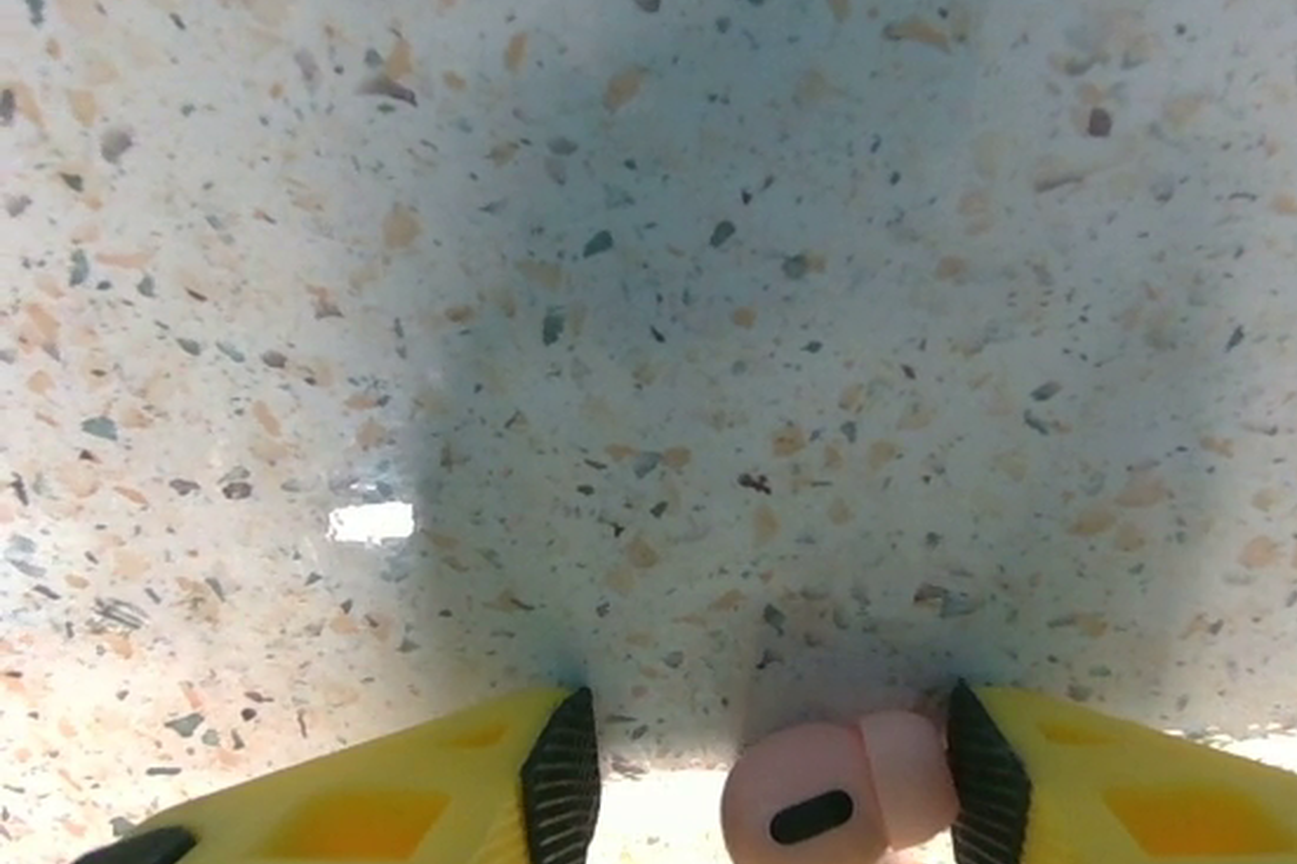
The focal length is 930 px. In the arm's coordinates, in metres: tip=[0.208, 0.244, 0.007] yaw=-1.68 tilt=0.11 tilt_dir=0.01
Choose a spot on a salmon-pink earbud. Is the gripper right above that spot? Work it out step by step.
Salmon-pink earbud: pixel (829, 818)
Spot straight below the gripper: (770, 733)
Error right in the picture: about 0.005 m
Error up in the picture: about -0.001 m
Picture right, in the arm's axes = (cos(yaw), sin(yaw)) = (cos(-1.68), sin(-1.68)) = (-0.109, -0.994)
Picture up, in the arm's axes = (-sin(yaw), cos(yaw)) = (0.994, -0.109)
Move = error right * picture right + error up * picture up = 0.005 * (-0.109, -0.994) + (-0.001) * (0.994, -0.109) = (-0.002, -0.005) m
New position = tip + move = (0.208, 0.244) + (-0.002, -0.005) = (0.206, 0.239) m
Distance to move = sqrt((-0.002)^2 + (-0.005)^2) = 0.005 m
Lined up (within 0.02 m)? 0.005 < 0.02, so yes
